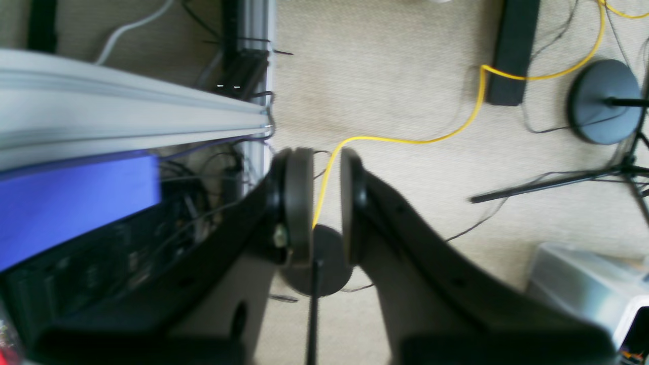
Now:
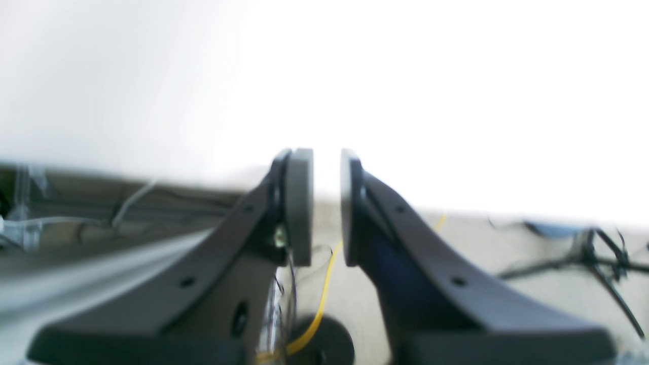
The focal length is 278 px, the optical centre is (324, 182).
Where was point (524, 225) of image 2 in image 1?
[568, 129]
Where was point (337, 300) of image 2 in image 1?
[337, 211]
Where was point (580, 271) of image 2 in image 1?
[615, 182]
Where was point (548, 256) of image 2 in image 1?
[586, 167]
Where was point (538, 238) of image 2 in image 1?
[580, 146]
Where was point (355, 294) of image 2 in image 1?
hidden
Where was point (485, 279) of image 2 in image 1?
on the gripper
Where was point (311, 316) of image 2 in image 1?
hidden
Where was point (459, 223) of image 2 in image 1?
[488, 124]
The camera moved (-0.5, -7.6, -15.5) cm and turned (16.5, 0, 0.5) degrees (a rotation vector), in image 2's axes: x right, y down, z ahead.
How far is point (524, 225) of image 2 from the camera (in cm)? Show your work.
Same point in image 1: (568, 129)
Lens distortion: small
With the camera's turn undone = (568, 129) rotated by (-16.5, 0, -0.5) degrees = (564, 208)
Shift in x = 564 - 524 = 40 px
Pixels from centre = 564 - 324 = 240 px
Depth = (focal length * move right - pixels from centre * move ahead) / shift = (278 * (-0.5) - 240 * (-15.5)) / 40 = (-139 - (-3720)) / 40 = 3581 / 40 = 89.5 cm
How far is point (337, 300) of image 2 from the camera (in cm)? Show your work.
Same point in image 1: (337, 211)
Lens distortion: small
With the camera's turn undone = (337, 211) rotated by (-16.5, 0, -0.5) degrees = (339, 297)
Shift in y = 297 - 300 = -3 px, too small to triangulate
Depth: about 88.7 cm
